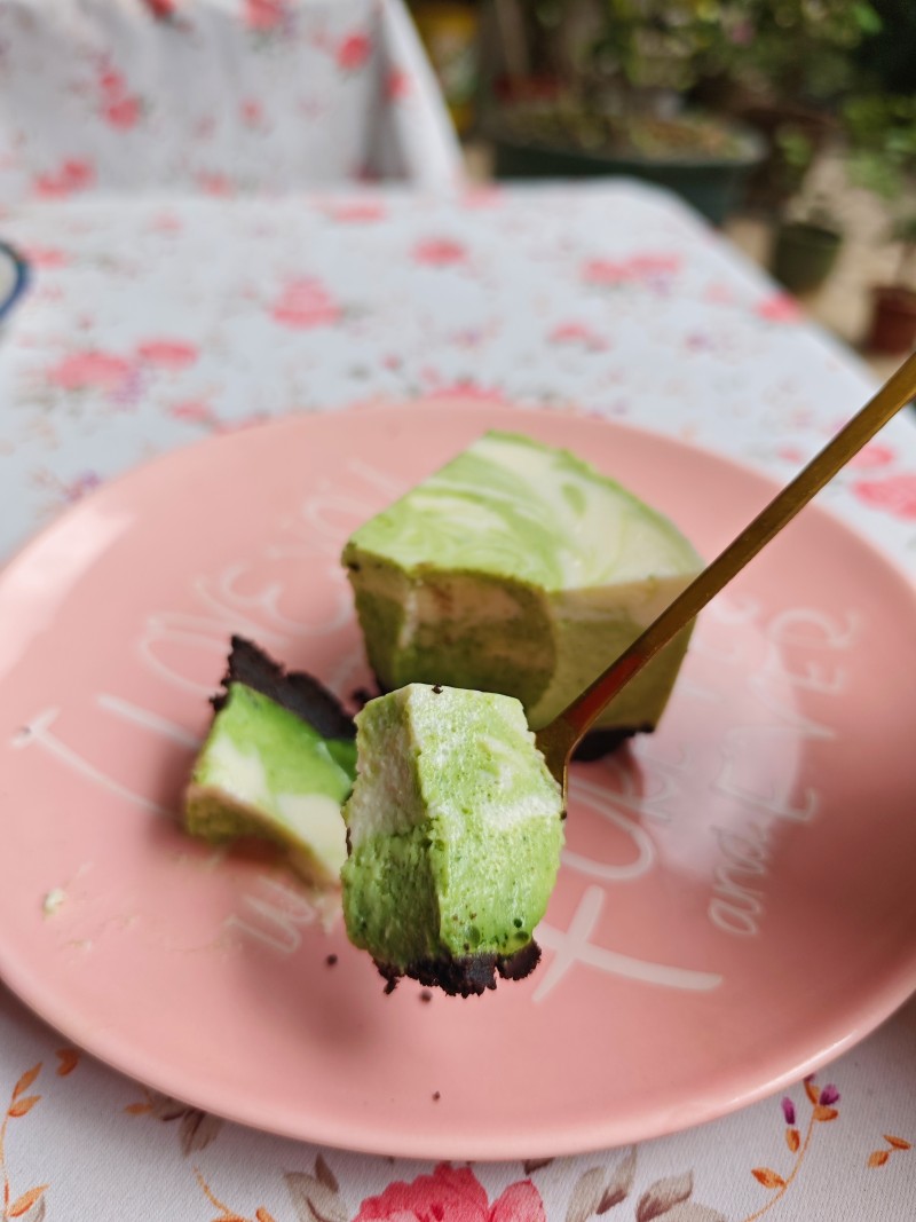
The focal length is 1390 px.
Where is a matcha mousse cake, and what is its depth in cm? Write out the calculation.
Position in the image: (519, 582)
Opposite edges: (346, 548), (688, 631)
Apparent size = √((688 - 346)² + (631 - 548)²) = 352 px
Actual size ≈ 7.2 cm
Distance = focal length × actual size / apparent size = 1390 × 7.2 / 352 = 28.4 cm
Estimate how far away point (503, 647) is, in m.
0.289
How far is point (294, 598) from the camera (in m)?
0.314
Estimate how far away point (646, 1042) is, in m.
0.239
